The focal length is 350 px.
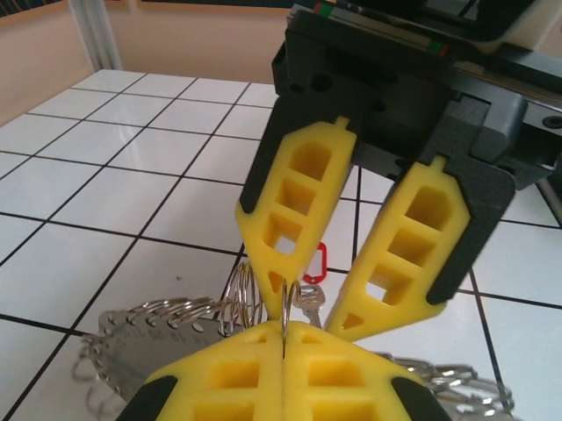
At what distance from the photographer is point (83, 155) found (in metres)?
0.433

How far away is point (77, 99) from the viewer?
557mm

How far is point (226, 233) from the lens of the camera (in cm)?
33.2

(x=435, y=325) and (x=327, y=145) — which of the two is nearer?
(x=327, y=145)

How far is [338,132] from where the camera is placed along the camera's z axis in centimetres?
10.0

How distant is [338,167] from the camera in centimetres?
10.0

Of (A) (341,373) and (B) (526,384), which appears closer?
(A) (341,373)

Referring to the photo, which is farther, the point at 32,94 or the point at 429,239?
the point at 32,94

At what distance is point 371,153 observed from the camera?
0.453 ft

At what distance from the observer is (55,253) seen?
310 mm

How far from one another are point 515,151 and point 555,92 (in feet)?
0.066

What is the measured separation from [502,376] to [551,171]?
184mm

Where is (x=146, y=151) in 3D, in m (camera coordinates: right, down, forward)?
(-0.170, -0.078, 0.442)

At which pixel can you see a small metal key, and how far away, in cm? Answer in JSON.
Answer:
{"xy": [309, 298], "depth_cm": 27.5}

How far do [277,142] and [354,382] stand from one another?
0.066 metres

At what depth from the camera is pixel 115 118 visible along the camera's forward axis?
50.8 centimetres

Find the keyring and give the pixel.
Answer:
[289,303]

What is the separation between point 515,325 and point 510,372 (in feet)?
0.133

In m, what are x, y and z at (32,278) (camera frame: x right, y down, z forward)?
(-0.208, 0.056, 0.289)
